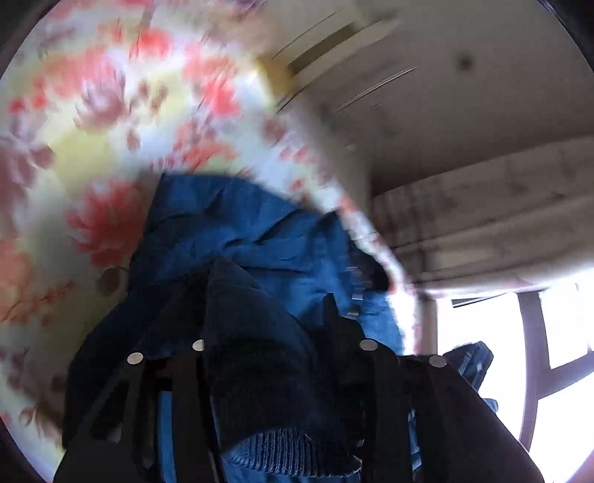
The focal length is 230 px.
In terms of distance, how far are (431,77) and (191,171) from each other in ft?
3.447

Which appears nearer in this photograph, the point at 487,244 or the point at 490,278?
the point at 490,278

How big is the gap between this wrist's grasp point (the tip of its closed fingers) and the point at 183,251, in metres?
0.092

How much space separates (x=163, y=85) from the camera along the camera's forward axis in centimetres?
15.8

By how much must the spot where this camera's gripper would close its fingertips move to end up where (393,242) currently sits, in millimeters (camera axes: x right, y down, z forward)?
(435, -50, 853)

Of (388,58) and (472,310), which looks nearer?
(388,58)

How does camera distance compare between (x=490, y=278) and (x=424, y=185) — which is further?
(x=424, y=185)

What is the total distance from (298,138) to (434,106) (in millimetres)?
869

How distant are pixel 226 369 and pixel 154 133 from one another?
8.06 inches

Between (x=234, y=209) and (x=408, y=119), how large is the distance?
104.2cm

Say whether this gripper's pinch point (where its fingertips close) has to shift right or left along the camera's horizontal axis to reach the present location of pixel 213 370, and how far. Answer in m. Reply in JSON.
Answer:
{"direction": "left", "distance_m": 0.029}

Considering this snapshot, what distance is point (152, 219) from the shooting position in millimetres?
158

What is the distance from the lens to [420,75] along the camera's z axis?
2.230ft

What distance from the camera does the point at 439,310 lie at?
67.1 cm

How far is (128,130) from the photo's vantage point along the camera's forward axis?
0.138 meters

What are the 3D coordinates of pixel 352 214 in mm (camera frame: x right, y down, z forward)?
(102, -58, 420)

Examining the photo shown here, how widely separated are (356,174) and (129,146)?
34.84 inches

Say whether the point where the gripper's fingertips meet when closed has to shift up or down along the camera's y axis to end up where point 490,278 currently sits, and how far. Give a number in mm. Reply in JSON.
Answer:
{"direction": "down", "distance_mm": 68}

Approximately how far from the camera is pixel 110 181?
5.18 inches

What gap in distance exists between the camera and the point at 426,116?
0.825 m

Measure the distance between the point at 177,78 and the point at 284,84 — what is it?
0.685m

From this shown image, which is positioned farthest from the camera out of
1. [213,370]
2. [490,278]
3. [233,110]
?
[490,278]

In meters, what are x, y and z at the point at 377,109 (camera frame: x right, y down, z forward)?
(0.366, -0.622, 0.878)

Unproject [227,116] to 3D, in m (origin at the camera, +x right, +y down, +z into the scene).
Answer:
(-0.088, -0.162, 0.248)

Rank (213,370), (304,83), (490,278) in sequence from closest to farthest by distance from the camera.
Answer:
(213,370) → (490,278) → (304,83)

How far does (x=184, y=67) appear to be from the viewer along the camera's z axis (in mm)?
174

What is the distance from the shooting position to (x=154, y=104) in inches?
6.14
